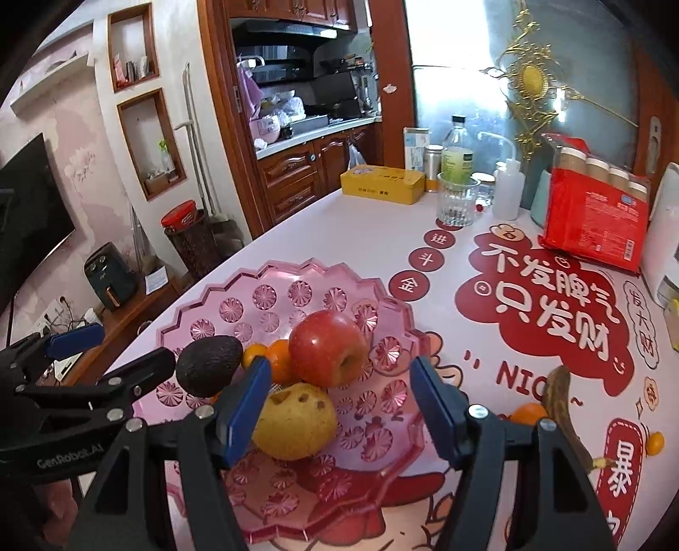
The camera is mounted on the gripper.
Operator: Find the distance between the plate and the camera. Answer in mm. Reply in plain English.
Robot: 137 millimetres from the camera.
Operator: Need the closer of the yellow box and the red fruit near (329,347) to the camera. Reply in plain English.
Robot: The red fruit is closer to the camera.
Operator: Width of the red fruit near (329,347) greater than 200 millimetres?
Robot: no
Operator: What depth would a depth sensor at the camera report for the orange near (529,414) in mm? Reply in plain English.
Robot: It's roughly 162 millimetres from the lens.
